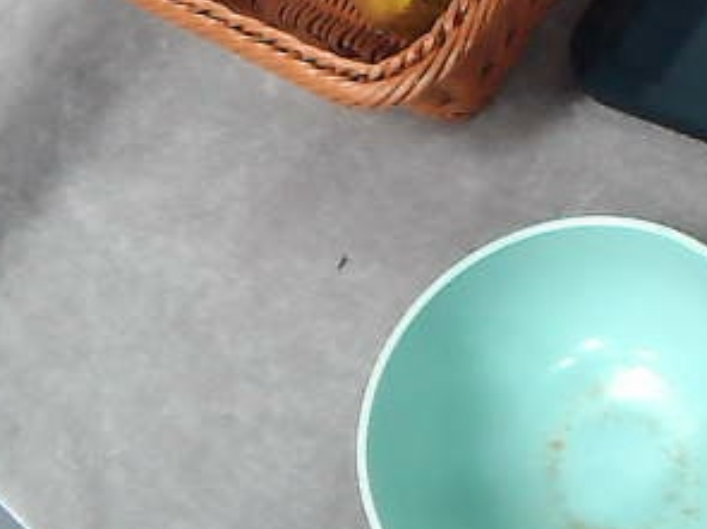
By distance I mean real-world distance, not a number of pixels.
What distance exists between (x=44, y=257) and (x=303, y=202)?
0.432 feet

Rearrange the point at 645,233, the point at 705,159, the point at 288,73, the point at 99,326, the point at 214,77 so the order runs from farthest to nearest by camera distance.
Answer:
1. the point at 214,77
2. the point at 99,326
3. the point at 288,73
4. the point at 705,159
5. the point at 645,233

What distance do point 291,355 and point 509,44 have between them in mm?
140

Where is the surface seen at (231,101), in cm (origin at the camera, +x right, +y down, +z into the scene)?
(-5.3, -7.1, 48.5)

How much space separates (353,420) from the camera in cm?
37.8

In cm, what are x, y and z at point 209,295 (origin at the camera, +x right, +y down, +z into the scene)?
(-5.7, 1.3, 43.8)

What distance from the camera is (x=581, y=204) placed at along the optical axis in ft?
1.227

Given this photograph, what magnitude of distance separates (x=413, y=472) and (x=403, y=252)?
10.9 centimetres

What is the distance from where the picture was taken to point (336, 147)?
1.450 ft

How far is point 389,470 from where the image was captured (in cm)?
31.0

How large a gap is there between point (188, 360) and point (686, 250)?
0.209 meters

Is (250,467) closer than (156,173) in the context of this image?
Yes

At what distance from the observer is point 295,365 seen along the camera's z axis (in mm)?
401

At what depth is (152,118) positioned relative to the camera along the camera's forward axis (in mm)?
504

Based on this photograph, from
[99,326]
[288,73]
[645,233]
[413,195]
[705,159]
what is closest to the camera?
[645,233]

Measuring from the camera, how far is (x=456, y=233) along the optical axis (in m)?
0.394

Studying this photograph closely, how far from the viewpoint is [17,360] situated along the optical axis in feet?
1.548

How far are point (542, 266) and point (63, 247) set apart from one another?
25.0 cm

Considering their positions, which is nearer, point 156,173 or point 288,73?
point 288,73

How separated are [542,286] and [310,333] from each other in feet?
0.359

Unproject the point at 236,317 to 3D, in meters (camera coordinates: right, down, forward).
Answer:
(-0.045, 0.021, 0.425)

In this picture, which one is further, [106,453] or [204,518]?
[106,453]

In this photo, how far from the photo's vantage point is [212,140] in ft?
1.571
